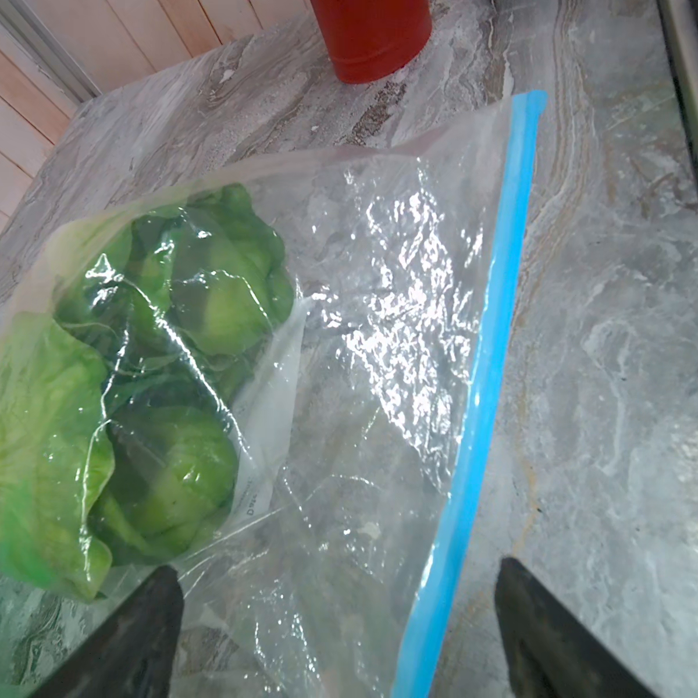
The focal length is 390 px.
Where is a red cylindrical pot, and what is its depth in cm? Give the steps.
Location: (371, 36)
Endpoints: (324, 42), (427, 42)
Size in pixels = 427 − 324 = 103 px
True size ≈ 8.5 cm
Depth = focal length × true size ÷ size in pixels = 390 × 8.5 ÷ 103 = 32.2 cm
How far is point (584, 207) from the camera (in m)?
0.212
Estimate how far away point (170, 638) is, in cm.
8.8
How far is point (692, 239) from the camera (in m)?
0.186
